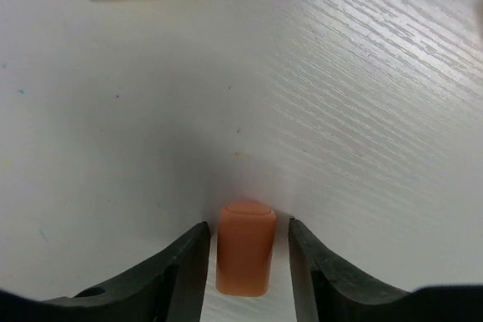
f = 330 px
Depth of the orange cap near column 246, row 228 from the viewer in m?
0.139

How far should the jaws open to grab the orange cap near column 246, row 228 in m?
0.023

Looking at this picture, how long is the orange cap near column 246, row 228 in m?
0.043

